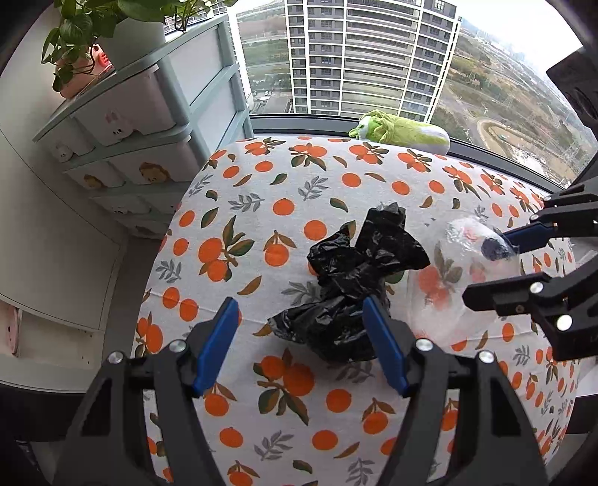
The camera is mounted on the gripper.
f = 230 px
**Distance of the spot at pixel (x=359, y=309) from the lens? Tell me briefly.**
About 13.3 cm from the camera.

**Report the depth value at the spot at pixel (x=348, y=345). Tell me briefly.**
Approximately 12.8 cm.

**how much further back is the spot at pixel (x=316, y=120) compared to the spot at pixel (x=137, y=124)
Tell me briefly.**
57.9 cm, approximately.

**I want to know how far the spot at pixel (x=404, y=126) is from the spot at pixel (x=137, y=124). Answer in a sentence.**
That's roughly 85.9 cm.

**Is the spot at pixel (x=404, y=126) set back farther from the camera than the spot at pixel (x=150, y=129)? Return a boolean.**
true

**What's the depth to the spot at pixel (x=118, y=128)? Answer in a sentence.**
The spot at pixel (x=118, y=128) sits about 33.7 cm away.

